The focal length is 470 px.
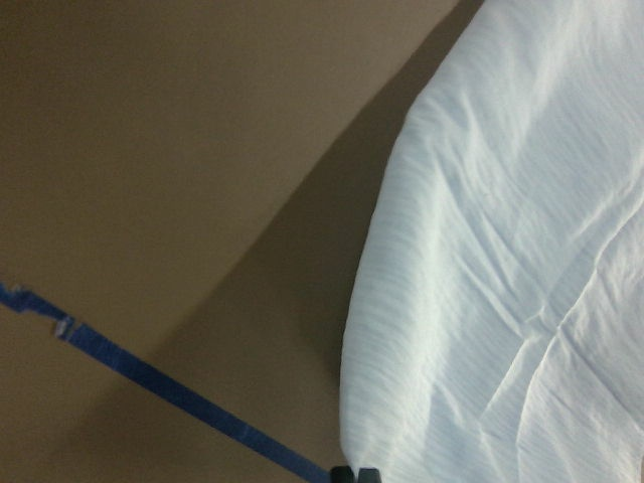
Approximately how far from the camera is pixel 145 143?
0.199m

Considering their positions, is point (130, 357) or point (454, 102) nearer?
point (130, 357)

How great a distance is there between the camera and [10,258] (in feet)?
0.619

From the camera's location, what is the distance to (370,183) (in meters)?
0.241

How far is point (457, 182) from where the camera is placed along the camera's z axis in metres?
0.247

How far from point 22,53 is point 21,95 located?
1.5cm

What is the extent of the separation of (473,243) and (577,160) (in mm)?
90

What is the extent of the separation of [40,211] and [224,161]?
7.8 centimetres

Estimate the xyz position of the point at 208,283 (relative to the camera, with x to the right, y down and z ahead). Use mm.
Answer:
(-54, 18, 221)

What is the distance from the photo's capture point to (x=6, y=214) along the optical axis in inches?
7.29

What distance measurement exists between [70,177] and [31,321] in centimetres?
6.3

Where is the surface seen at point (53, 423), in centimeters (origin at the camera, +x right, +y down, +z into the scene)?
(-11.9, 7.9, 20.7)

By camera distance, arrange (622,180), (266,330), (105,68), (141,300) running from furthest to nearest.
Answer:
1. (622,180)
2. (266,330)
3. (141,300)
4. (105,68)

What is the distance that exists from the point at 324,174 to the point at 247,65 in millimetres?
61

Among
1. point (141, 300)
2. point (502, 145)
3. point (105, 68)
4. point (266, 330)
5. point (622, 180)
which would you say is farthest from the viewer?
point (622, 180)

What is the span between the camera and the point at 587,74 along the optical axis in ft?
0.907

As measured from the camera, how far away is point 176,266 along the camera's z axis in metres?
0.214

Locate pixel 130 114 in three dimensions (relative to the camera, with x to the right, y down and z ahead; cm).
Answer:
(-8.0, -5.4, 19.4)

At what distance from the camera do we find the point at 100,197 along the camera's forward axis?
0.645ft

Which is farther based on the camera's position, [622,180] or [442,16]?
[622,180]

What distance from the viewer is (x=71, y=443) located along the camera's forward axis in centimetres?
21.2

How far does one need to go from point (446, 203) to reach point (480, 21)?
96 mm

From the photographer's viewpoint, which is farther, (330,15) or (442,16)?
(442,16)
